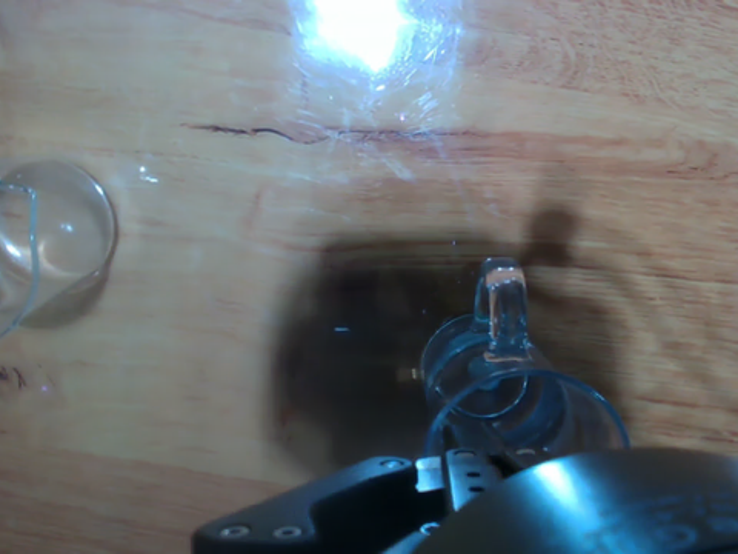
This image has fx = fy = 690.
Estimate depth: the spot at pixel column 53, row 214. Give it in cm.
41.1
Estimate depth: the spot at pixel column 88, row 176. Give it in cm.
40.7
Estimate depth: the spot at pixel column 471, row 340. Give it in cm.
39.8
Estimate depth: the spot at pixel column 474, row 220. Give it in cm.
41.5
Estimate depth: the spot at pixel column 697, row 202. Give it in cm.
41.4
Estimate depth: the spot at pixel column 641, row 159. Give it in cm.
40.8
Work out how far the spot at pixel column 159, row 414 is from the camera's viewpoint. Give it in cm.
44.2
